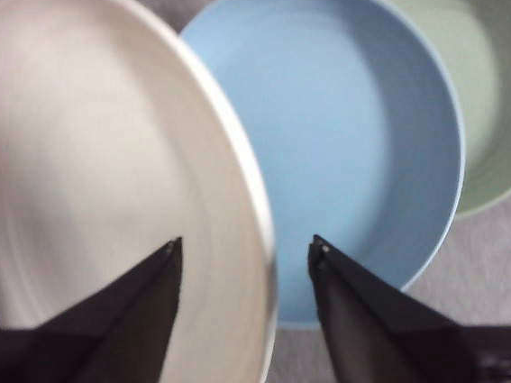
1. depth from camera for the blue plate seen at (348, 131)
24.7 centimetres
2. how much do we shift the wrist sideways to center the fingers on the blue plate seen at (348, 131)
6.1 centimetres to the right
3. In the end effector frame, what up/down move lines me up with the blue plate seen at (348, 131)?
0.6 centimetres up
